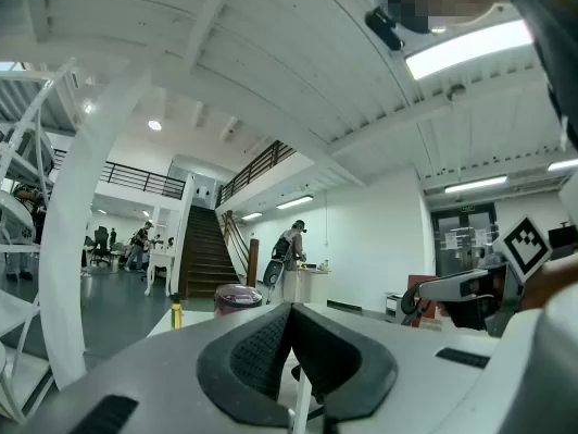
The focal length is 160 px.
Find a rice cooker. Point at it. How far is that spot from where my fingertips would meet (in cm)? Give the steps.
Where the fingertips would meet: pixel (299, 300), depth: about 11.0 cm
Rice cooker: pixel (238, 298), depth: about 76.3 cm
Ahead = object depth - fingertip depth = 76.3 - 11.0 = 65.3 cm
Right of the fingertips: about -25.5 cm
Down from the fingertips: about 31.5 cm
Total distance = sqrt(ahead^2 + right^2 + down^2) = sqrt(65.3^2 + (-25.5)^2 + 31.5^2) = 76.9 cm
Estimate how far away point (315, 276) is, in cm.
252.4
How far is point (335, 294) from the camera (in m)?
3.18
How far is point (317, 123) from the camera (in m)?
1.91
